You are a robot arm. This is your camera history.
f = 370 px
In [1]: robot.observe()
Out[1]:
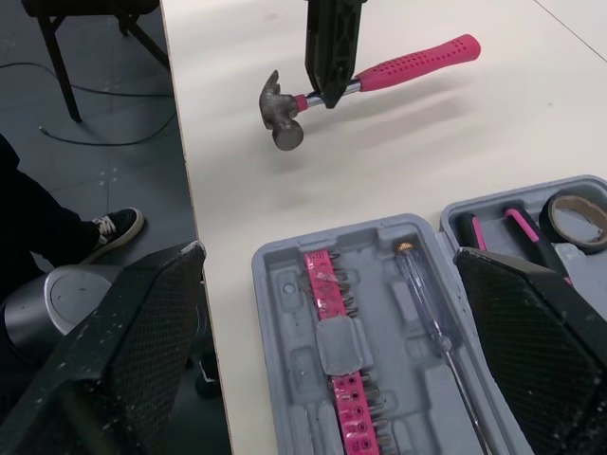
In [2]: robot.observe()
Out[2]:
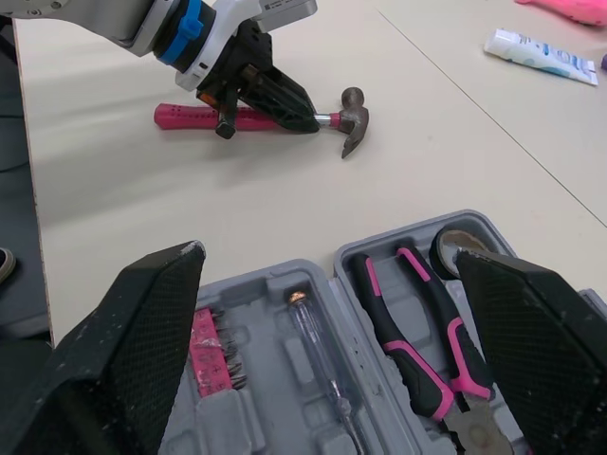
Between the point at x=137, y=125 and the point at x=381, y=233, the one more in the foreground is the point at x=381, y=233.
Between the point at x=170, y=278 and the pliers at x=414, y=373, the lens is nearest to the point at x=170, y=278.
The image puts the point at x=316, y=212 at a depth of 10.6 inches.
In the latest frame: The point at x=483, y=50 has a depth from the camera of 16.8 inches.
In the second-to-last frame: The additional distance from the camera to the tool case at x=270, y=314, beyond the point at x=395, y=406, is 1.2 inches.
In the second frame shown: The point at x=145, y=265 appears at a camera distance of 3.0 inches.
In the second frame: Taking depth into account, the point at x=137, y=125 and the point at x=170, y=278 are 10.8 inches apart.
